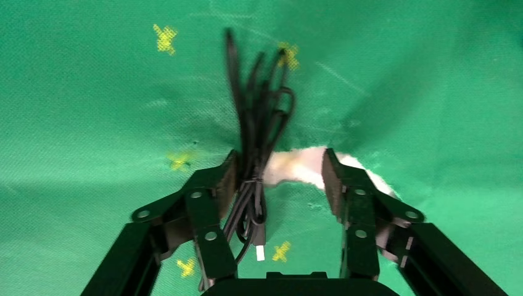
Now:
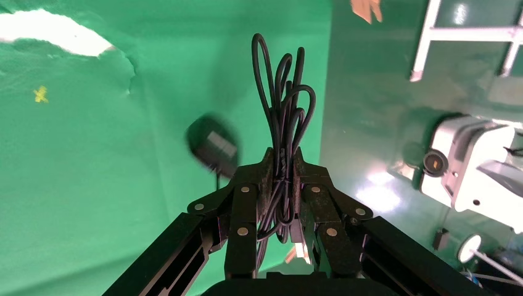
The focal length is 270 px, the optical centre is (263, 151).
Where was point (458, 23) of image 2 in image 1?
out of view
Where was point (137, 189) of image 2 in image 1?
out of view
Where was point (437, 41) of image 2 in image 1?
out of view
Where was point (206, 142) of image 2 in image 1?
out of view
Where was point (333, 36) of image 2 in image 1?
out of view
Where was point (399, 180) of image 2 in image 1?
out of view
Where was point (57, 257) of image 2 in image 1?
out of view
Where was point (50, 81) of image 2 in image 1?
[299, 236]
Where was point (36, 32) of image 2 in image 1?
[307, 174]
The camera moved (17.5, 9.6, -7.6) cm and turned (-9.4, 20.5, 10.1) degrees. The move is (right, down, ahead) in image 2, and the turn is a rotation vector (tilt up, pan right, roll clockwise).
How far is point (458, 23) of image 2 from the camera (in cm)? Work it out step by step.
Match in image 1: out of view, so can't triangulate
Depth ≈ 46.9 cm
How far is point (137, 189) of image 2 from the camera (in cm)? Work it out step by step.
Match in image 1: out of view, so can't triangulate
Depth ≈ 33.6 cm
